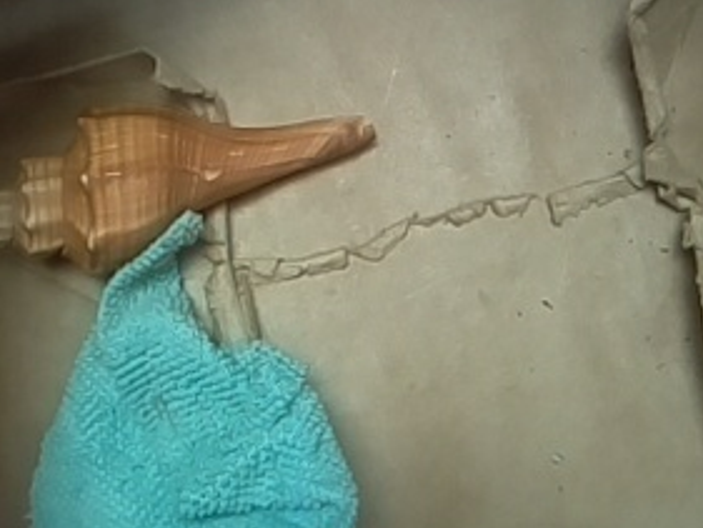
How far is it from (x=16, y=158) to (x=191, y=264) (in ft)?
0.151

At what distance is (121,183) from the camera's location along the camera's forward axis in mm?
168

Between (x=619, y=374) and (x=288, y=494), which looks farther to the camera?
(x=619, y=374)

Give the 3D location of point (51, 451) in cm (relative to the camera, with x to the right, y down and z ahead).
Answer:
(-6.5, 4.0, 17.4)

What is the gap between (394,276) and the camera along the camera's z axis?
19.7 centimetres

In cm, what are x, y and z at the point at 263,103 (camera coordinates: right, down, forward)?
(-2.0, -3.7, 19.8)

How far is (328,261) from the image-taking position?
19.6 cm

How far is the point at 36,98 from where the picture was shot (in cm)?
18.9

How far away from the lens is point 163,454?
0.170 meters

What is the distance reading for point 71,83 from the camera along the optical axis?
186 millimetres

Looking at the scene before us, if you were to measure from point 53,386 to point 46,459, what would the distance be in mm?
21

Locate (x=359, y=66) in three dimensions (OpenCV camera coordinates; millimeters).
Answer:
(2, -46, 200)

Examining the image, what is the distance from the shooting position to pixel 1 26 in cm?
19.0

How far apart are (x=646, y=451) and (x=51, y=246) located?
0.144 metres

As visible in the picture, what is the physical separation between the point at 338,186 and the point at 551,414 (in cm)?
7.4

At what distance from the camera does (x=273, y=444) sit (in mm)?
163

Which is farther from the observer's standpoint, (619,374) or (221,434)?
(619,374)

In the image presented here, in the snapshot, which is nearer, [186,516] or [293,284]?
[186,516]

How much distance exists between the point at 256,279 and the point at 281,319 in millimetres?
11

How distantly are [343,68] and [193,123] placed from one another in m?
0.040

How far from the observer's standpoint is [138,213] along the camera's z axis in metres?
0.170
